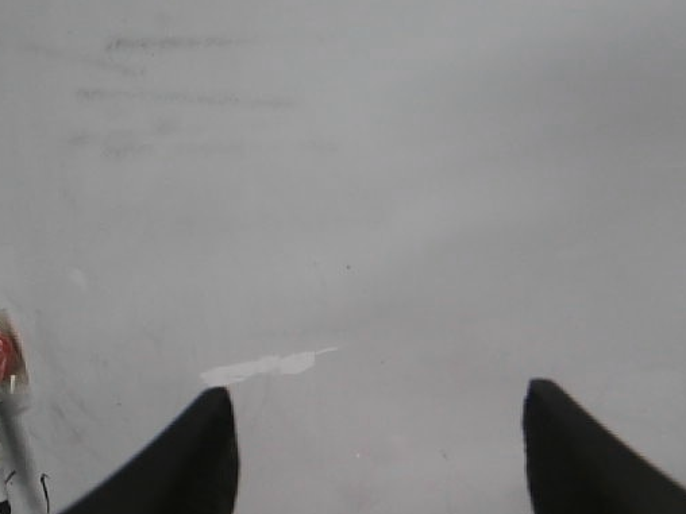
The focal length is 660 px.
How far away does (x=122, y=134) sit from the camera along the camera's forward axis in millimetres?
287

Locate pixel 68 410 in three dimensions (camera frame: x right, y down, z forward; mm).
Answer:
(-128, 72, 319)

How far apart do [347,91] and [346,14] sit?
0.087ft

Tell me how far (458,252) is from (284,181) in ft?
0.240

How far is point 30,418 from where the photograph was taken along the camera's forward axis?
1.093 ft

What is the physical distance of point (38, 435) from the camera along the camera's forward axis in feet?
1.086

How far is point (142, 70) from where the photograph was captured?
27.8cm

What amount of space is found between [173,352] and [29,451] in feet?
0.362

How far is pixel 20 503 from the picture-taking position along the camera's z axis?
13.57 inches

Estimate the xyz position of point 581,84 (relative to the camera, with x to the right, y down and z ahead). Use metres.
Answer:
(0.075, -0.054, 0.205)

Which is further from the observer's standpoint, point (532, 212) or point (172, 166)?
point (172, 166)

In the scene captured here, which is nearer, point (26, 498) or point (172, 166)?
point (172, 166)

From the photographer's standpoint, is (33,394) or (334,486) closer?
(334,486)

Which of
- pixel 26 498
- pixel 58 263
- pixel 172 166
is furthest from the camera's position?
pixel 26 498

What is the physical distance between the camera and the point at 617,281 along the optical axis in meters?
0.206

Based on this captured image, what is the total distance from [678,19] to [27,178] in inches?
10.94

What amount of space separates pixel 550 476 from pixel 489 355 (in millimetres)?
127

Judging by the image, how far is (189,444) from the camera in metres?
0.096

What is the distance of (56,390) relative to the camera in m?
0.322

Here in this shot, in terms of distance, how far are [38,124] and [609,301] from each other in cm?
25.7

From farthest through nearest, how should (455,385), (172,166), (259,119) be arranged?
(172,166)
(259,119)
(455,385)

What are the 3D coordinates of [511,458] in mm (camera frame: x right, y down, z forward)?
(58, 69, 226)

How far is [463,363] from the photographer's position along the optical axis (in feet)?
0.755
